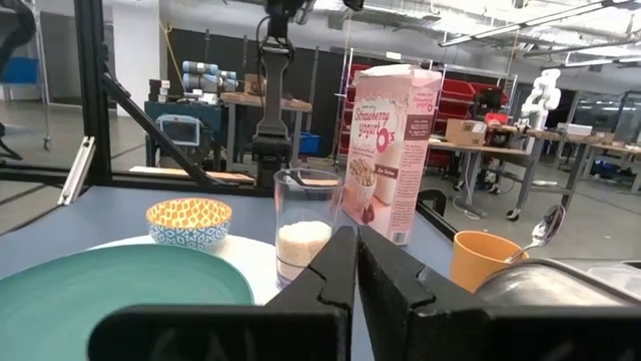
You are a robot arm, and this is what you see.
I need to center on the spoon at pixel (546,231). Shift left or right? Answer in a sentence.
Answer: With the gripper as reference, the spoon at pixel (546,231) sits to the right.
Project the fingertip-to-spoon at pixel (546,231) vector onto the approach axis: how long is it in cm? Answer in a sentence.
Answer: Along the gripper's pointing direction, the spoon at pixel (546,231) lies ahead of the fingertips by 21.4cm.
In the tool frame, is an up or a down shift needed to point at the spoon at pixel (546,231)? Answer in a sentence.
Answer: To aim directly at the spoon at pixel (546,231), the end effector must shift, in its own frame, down.
